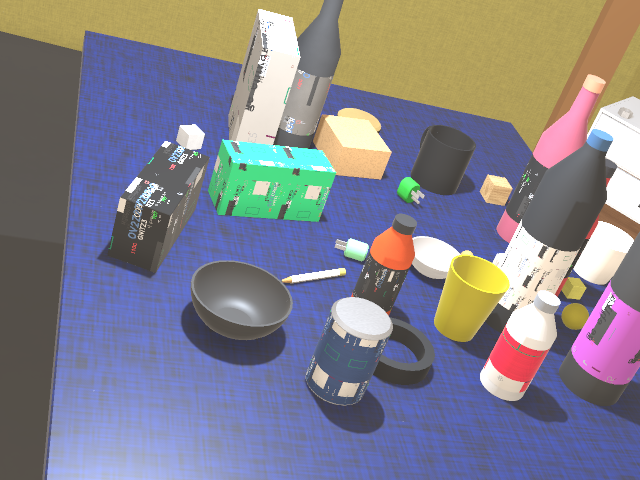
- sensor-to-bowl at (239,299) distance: 1.2m
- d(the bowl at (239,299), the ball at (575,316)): 0.5m
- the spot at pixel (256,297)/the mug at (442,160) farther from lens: The mug at (442,160)
